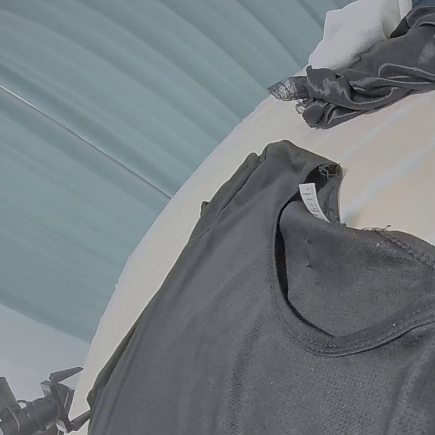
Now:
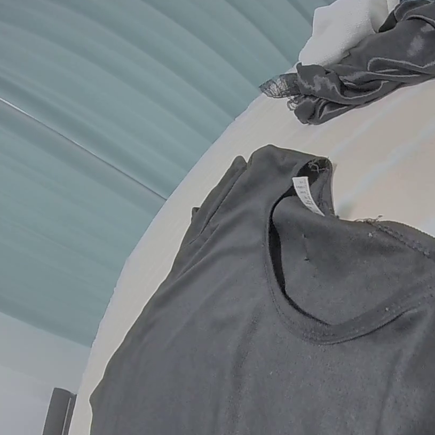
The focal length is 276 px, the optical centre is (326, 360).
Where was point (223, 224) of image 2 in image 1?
[228, 225]
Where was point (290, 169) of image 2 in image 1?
[301, 169]
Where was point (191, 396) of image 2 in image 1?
[189, 401]
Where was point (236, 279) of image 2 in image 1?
[238, 283]
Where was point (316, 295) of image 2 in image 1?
[320, 305]
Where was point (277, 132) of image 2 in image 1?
[284, 134]
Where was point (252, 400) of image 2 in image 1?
[252, 409]
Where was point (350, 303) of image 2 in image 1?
[355, 315]
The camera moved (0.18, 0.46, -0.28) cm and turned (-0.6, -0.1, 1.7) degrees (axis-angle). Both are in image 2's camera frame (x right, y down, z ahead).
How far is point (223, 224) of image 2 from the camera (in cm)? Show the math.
Match in image 1: (228, 225)
Lens distortion: too large to triangulate
Depth ≈ 28.3 cm
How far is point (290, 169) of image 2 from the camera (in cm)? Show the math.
Match in image 1: (301, 169)
Lens distortion: too large to triangulate
Depth ≈ 22.5 cm
